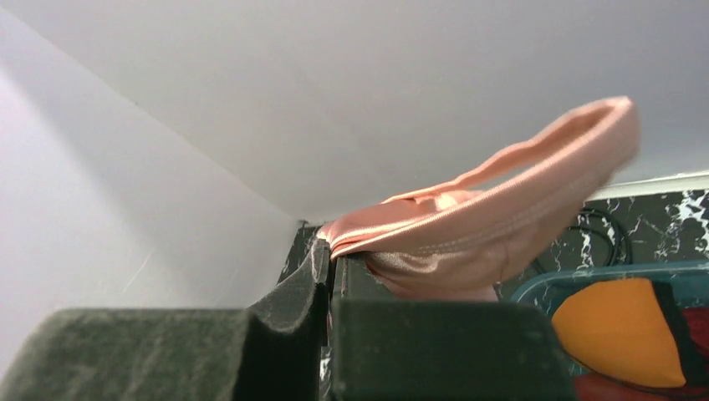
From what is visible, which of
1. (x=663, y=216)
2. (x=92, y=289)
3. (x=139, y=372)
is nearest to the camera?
(x=139, y=372)

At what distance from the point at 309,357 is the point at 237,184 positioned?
3.148 ft

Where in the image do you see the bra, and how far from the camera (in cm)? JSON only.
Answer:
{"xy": [493, 226], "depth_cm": 12.1}

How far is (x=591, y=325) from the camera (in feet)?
1.414

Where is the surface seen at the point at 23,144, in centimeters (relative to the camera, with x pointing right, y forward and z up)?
(-59.4, 64.3, 10.8)

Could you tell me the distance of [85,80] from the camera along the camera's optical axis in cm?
72.6

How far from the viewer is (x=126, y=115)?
774mm

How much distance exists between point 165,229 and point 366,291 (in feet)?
2.749

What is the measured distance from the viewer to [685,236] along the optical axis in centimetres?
48.8

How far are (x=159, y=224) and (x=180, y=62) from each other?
0.357 metres

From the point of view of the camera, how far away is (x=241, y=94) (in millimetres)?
682

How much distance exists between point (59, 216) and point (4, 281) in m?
0.130

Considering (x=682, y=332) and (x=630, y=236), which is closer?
(x=682, y=332)

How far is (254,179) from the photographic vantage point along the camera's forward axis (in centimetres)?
94.5

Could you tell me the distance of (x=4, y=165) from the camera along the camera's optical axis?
24.42 inches

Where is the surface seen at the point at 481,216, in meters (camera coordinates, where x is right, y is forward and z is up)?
(0.041, 0.118, -0.004)

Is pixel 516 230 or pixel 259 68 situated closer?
pixel 516 230

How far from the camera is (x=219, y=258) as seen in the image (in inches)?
35.23
